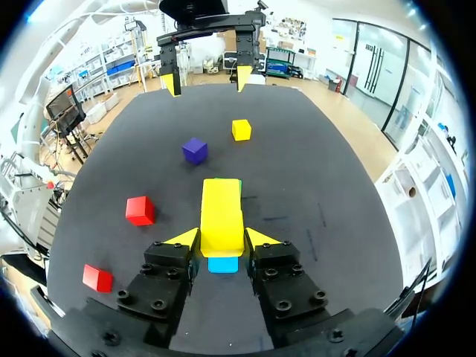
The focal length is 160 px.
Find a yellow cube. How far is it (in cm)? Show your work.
Location: (240, 126)
Edge pixels: (232, 129), (251, 129)
Apparent size = 251 − 232 = 19 px
True size ≈ 3.6 cm
Depth = focal length × true size ÷ apparent size = 160 × 3.6 ÷ 19 = 30.3 cm
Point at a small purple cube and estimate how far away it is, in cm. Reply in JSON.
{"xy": [195, 149], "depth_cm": 24.8}
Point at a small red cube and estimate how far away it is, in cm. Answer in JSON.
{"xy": [139, 210], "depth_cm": 17.6}
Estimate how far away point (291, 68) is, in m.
3.233
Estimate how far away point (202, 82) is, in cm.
271.3
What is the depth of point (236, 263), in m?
0.139
